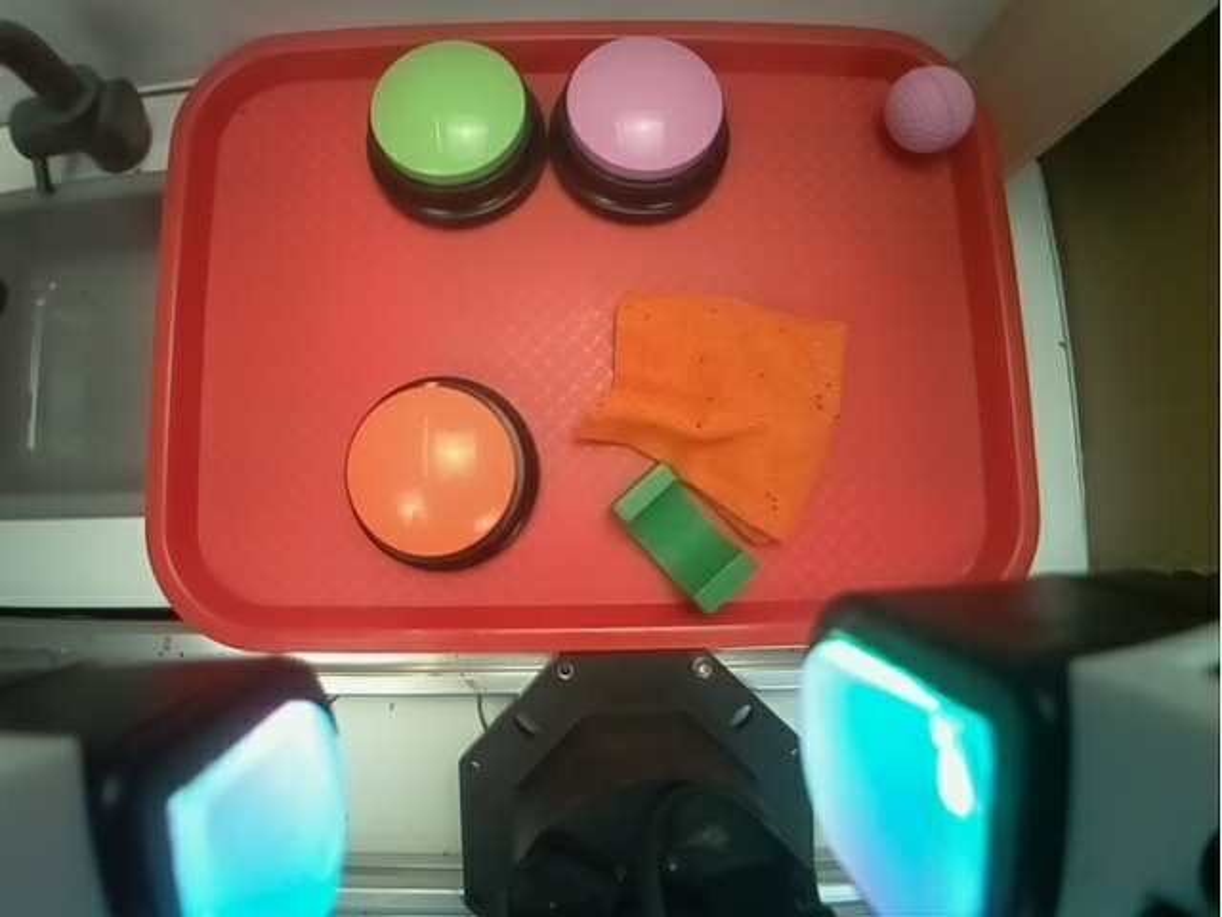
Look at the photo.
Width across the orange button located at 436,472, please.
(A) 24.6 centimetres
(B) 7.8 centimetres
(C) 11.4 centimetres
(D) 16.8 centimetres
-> B
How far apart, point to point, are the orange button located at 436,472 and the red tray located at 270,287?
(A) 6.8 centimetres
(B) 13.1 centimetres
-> B
